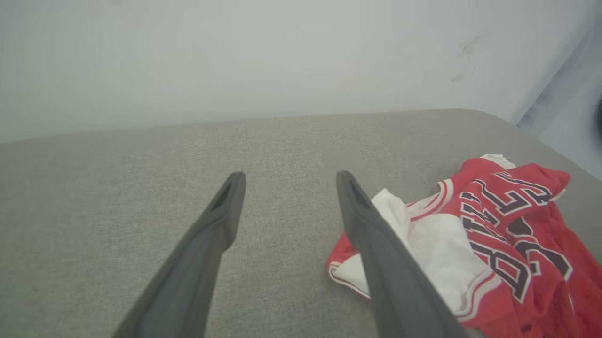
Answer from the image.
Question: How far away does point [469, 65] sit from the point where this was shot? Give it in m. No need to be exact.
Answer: 0.68 metres

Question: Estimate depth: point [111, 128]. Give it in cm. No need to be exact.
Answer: 50 centimetres

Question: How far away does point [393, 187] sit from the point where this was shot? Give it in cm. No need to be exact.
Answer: 30 centimetres

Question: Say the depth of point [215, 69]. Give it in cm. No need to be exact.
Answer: 49 centimetres

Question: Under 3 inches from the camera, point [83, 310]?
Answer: no

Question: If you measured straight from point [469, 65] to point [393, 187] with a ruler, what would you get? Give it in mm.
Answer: 639 millimetres

